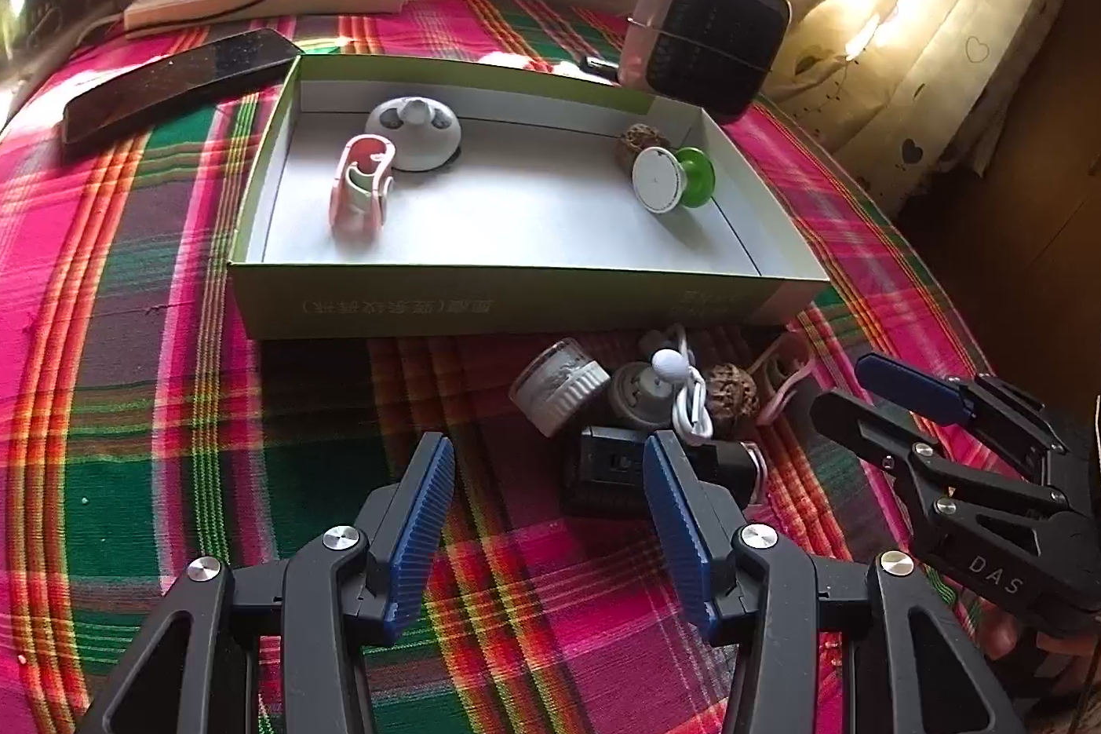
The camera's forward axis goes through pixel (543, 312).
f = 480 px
**Relative to the camera, where is the pink clip? Axes are x right, y down, z forward; units are centimeters.**
(-7.4, -5.2, 17.8)

**Measured from the camera, what are the coordinates of the dark phone along x right, y down, z forward? Please use centimeters.**
(-20.3, -12.7, 18.7)

**Give the position of the small jar in the camera frame (x right, y down, z forward), in centimeters.**
(0.3, 1.9, 13.5)

**Estimate the offset from the camera to the walnut in centimeters, expressed along x right, y down, z forward.**
(5.0, -9.8, 24.3)

**Where in 3D space is the small heater, relative to the camera? Use the camera axes x right, y down, z forward and give the answer in centimeters.**
(11.0, -20.4, 28.4)

**pos of the grey round gadget relative to cam, x right, y down, z forward, in centimeters**
(-5.9, -8.4, 19.9)

